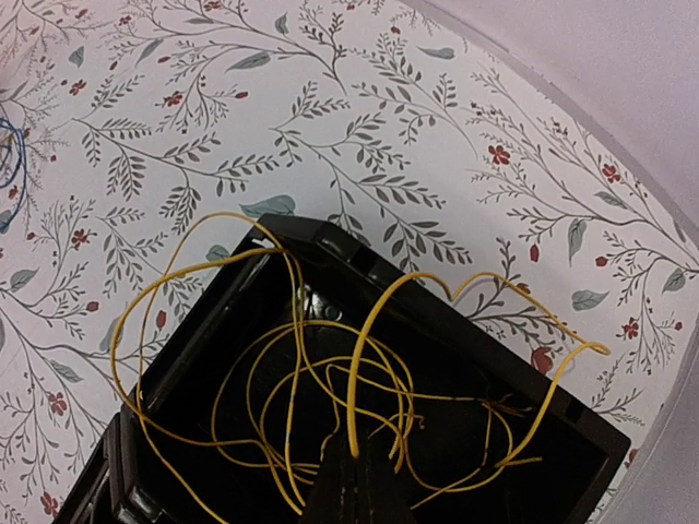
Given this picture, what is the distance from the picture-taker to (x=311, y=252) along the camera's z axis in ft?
0.431

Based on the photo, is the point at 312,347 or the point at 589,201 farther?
the point at 589,201

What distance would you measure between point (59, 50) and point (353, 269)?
36.9cm

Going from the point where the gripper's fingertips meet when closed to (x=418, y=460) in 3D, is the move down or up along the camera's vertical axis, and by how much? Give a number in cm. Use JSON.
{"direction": "down", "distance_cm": 4.7}

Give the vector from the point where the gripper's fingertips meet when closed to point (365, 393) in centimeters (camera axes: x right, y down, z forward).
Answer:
(0.6, 1.2, 8.0)

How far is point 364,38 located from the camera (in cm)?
23.9

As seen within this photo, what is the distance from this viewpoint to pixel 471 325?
11.3 centimetres

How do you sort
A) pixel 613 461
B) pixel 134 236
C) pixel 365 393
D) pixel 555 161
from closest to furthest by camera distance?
pixel 613 461
pixel 365 393
pixel 134 236
pixel 555 161

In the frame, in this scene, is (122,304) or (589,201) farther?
(589,201)

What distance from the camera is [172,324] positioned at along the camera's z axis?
0.185m

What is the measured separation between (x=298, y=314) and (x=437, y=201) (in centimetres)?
9.9

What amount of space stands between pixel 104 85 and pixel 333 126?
0.193 meters

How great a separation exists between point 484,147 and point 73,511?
1.036 ft

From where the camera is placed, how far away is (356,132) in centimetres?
21.7

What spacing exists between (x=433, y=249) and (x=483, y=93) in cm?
12.3

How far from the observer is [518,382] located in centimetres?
10.7

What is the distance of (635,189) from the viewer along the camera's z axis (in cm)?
21.6

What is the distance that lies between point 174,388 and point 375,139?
17.3 cm

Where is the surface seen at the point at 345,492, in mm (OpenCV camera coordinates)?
(-1, 49, 68)

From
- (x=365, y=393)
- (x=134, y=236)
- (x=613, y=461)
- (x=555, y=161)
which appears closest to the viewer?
(x=613, y=461)

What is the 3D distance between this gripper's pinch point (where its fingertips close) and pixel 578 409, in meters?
0.077

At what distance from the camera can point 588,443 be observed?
0.335 ft

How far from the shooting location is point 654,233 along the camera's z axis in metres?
0.207

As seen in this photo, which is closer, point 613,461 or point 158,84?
point 613,461

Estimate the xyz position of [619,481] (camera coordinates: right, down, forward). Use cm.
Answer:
(17.0, 14.1, 16.4)

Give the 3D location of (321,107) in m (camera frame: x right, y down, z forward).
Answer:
(-0.018, -0.096, 0.221)

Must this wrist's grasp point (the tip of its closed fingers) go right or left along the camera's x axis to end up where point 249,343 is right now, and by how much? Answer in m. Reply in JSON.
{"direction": "left", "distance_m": 0.051}
